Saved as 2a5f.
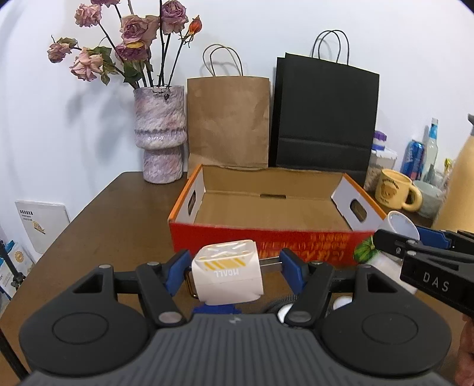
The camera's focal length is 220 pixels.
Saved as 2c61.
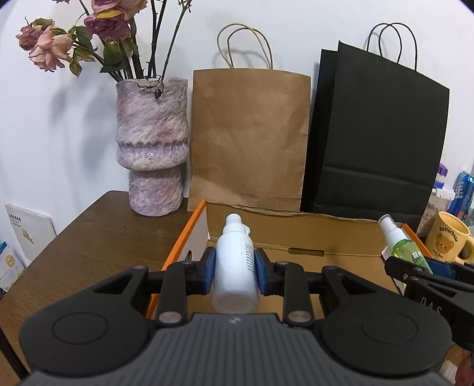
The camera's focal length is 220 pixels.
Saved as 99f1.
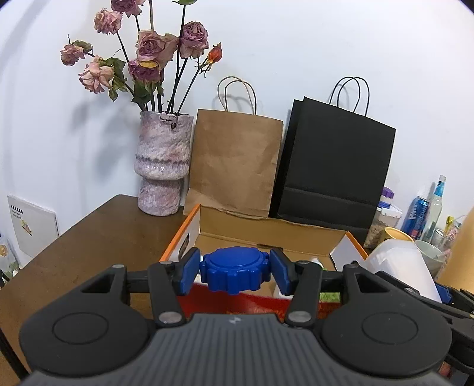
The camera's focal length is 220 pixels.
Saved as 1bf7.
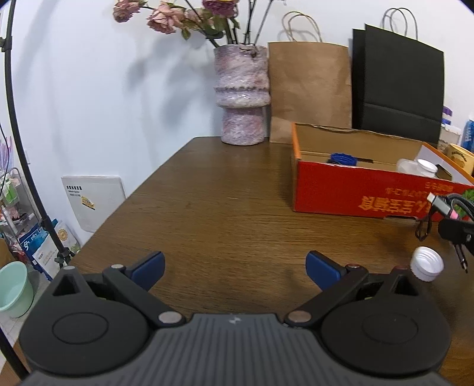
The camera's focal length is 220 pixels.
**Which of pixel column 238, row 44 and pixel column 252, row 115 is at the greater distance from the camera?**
pixel column 252, row 115

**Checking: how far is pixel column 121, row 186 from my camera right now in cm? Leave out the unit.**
80.3

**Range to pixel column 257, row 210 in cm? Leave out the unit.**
28.9

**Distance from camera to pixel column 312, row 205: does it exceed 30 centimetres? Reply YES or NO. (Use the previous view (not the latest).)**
YES.

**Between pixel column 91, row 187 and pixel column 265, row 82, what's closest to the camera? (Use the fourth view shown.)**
pixel column 265, row 82

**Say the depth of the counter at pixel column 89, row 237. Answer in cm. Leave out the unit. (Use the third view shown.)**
36.3

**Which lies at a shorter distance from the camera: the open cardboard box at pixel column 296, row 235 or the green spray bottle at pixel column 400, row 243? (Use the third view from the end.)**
green spray bottle

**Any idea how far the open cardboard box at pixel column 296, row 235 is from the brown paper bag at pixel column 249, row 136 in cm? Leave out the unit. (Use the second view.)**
17.5

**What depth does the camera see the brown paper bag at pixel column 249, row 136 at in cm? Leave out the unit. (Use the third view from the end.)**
35.9

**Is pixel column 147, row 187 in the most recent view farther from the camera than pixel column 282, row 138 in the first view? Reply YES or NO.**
NO.

